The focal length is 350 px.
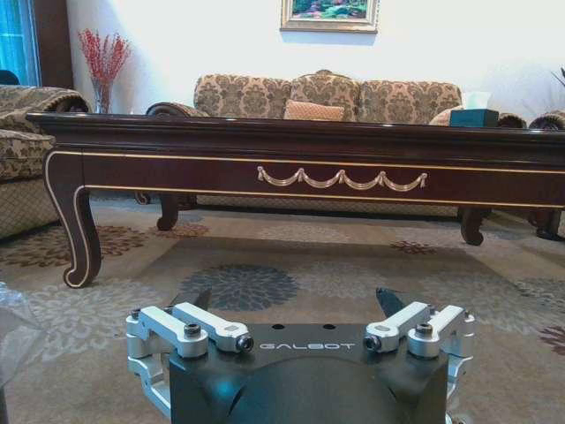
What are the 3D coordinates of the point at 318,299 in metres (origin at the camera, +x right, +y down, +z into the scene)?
(0.121, 0.256, 1.039)

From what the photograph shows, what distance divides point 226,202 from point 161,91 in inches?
57.51

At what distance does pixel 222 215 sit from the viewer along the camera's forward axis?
211.2cm

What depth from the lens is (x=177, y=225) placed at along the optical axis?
1.85m

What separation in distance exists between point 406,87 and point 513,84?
1005 millimetres

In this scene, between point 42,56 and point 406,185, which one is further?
point 42,56

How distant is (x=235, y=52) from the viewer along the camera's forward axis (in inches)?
115.12

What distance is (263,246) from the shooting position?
5.030 feet

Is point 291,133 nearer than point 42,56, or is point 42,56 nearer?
point 291,133

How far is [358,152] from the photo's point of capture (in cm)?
92.5

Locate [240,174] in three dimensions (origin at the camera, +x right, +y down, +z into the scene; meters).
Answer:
(-0.103, -0.111, 0.958)

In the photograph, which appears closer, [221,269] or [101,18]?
[221,269]

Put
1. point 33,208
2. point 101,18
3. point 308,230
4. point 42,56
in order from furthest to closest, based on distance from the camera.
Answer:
point 101,18 → point 42,56 → point 308,230 → point 33,208

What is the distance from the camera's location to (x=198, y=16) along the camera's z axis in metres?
2.88

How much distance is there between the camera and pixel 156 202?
2.41 m

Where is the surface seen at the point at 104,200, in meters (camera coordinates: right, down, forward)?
(-1.221, -0.097, 2.429)

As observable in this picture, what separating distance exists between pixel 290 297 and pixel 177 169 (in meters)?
0.50

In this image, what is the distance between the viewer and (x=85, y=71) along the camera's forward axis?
119.37 inches

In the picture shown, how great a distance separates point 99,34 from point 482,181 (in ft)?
10.69

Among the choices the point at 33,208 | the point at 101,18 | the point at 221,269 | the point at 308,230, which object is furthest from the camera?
the point at 101,18

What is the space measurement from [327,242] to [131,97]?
7.767 feet

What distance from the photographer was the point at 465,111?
1230 mm

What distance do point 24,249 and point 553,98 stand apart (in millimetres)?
3789
